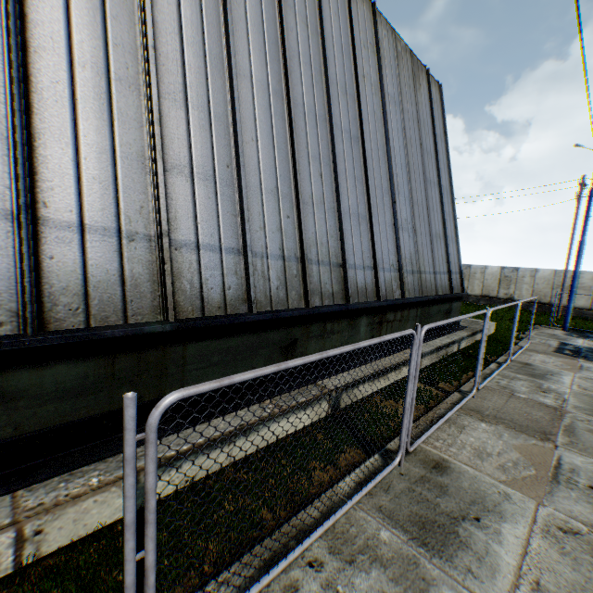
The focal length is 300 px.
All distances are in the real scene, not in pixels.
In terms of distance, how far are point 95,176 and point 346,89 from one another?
714 centimetres

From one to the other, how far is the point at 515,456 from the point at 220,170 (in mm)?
6963

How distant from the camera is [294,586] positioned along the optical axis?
2779 mm

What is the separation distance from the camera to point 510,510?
3850 millimetres

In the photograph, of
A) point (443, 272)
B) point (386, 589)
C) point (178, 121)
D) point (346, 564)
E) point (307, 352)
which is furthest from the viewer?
point (443, 272)

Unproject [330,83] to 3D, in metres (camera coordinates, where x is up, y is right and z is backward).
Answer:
(5.31, 0.84, -7.40)

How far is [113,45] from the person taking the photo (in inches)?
160

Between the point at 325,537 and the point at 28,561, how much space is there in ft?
9.50

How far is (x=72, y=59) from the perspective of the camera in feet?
12.2

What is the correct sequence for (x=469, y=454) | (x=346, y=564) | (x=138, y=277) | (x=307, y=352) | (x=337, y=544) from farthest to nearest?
(x=307, y=352) > (x=469, y=454) > (x=138, y=277) > (x=337, y=544) > (x=346, y=564)

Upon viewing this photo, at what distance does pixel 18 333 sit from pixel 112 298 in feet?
3.14

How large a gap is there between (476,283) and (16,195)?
31.8 meters

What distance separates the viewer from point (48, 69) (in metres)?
3.55

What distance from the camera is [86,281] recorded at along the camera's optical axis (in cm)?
363

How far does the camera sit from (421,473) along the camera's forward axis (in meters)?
4.41

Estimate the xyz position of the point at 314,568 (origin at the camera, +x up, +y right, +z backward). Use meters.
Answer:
(-2.70, 0.18, -2.95)

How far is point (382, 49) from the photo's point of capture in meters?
9.88

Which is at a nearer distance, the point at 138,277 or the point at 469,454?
the point at 138,277

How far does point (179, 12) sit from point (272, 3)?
2.69 metres

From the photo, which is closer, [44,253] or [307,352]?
[44,253]

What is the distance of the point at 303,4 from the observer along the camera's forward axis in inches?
280

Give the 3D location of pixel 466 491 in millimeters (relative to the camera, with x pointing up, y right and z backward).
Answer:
(-2708, 2361, -4117)
